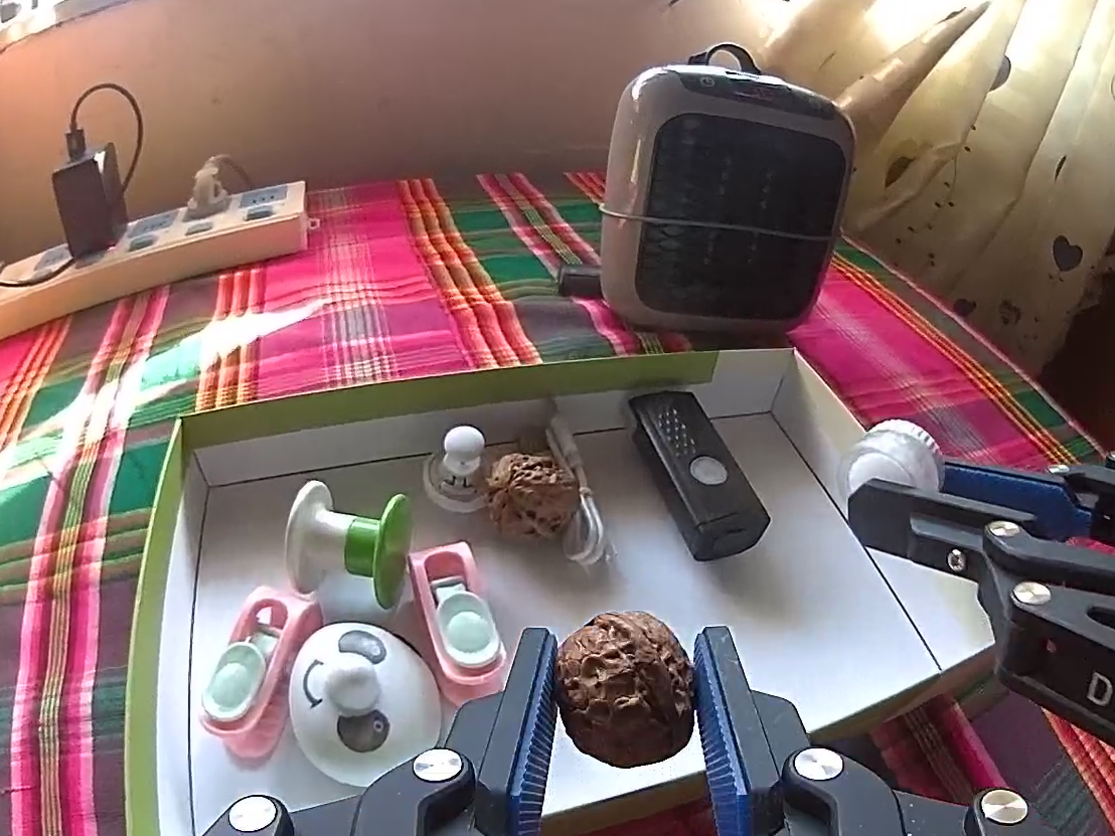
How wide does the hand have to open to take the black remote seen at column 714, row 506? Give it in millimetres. approximately 28 mm
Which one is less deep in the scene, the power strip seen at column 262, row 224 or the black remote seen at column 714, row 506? the black remote
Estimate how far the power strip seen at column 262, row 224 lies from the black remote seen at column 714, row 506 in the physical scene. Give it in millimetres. approximately 315 mm
